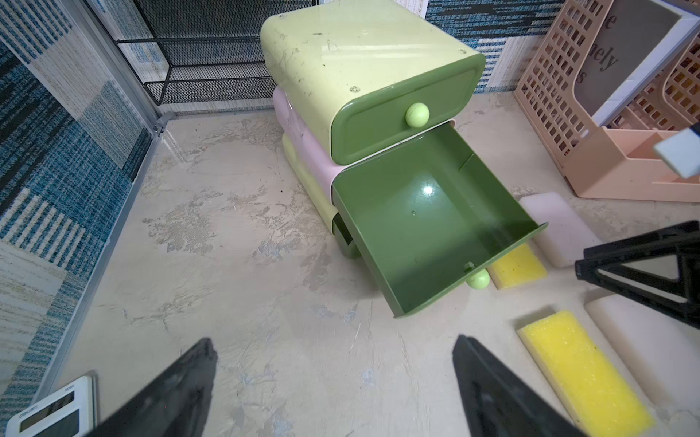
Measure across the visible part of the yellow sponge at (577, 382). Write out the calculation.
Physical size ≈ 7.6 cm
Edge pixels: (558, 397), (609, 360)
Size in the image = √((609 − 558)² + (397 − 360)²) = 63 px
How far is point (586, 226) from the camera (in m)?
0.374
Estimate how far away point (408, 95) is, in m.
0.239
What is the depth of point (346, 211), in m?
0.273
